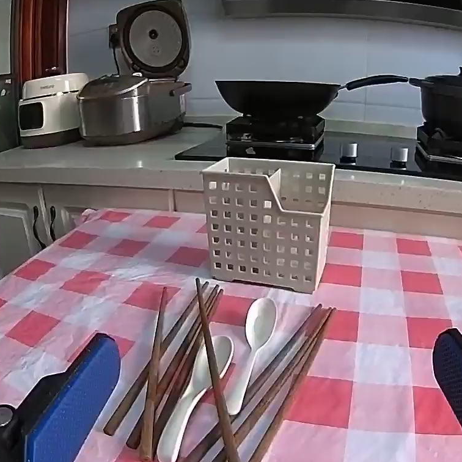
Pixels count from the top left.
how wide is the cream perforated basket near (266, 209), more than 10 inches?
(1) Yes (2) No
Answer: 2
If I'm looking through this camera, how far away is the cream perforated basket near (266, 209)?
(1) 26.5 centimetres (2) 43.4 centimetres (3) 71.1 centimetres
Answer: 2
